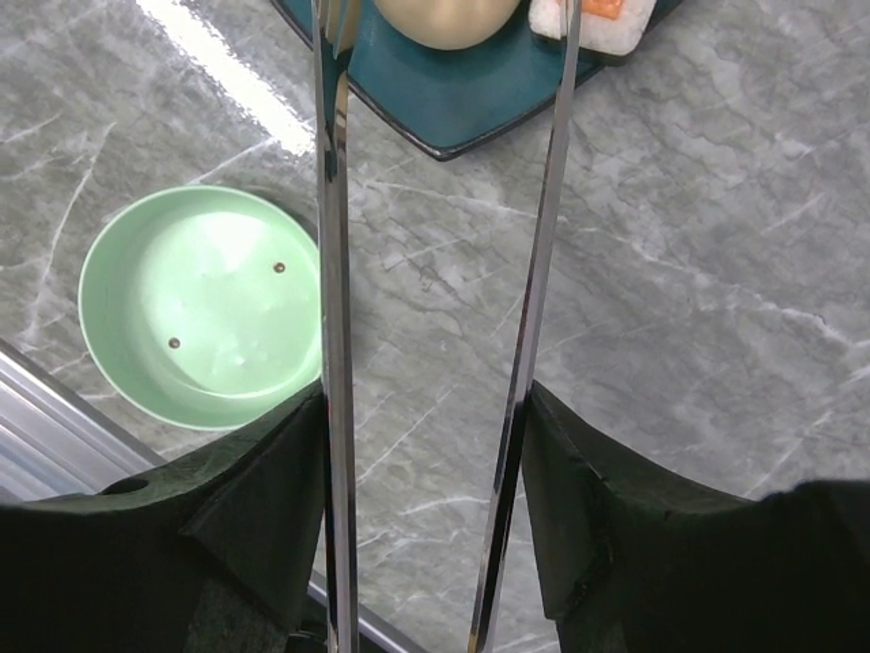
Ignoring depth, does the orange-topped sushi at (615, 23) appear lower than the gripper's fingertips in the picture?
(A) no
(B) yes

(A)

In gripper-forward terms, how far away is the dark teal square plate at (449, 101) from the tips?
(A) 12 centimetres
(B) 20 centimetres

(A)

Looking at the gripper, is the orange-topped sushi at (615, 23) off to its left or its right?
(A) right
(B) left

(A)

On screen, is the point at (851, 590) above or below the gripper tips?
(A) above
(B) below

(B)

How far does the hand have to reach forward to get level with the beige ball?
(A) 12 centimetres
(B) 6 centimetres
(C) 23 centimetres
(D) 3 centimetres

(A)

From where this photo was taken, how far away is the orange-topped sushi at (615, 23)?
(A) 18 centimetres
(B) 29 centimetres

(A)

